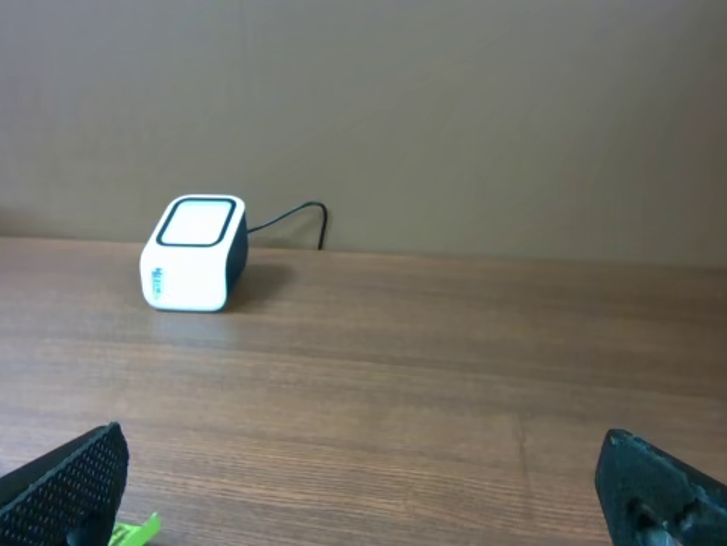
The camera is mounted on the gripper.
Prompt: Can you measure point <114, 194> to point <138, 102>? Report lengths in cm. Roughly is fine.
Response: 13

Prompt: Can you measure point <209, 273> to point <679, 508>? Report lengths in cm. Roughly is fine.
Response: 46

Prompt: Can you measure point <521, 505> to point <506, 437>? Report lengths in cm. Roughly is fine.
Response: 6

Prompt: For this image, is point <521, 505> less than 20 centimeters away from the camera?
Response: No.

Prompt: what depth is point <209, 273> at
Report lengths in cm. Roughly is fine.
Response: 48

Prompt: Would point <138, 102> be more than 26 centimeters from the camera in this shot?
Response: Yes.

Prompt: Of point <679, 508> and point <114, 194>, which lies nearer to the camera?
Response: point <679, 508>

